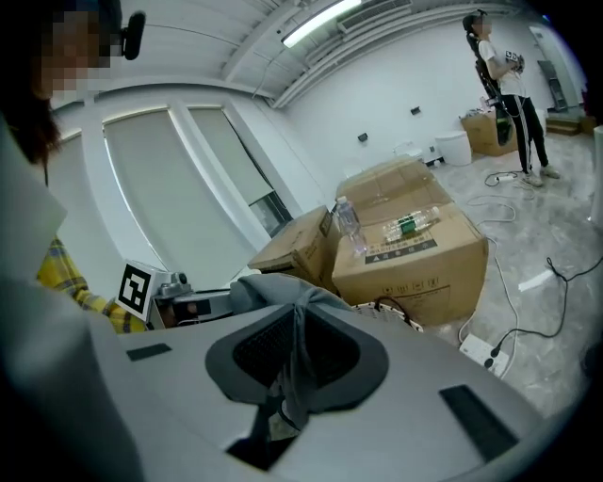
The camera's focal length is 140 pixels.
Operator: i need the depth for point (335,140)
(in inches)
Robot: Point (335,140) sits about 93.5 inches away.
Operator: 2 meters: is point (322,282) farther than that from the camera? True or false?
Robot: False.
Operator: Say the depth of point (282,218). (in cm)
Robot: I'd estimate 208.1 centimeters.
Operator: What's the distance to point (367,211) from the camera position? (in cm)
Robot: About 70.1 centimeters from the camera.
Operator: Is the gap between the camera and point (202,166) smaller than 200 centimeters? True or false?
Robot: True.
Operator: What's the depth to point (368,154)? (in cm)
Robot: It's about 228.6 centimeters away.
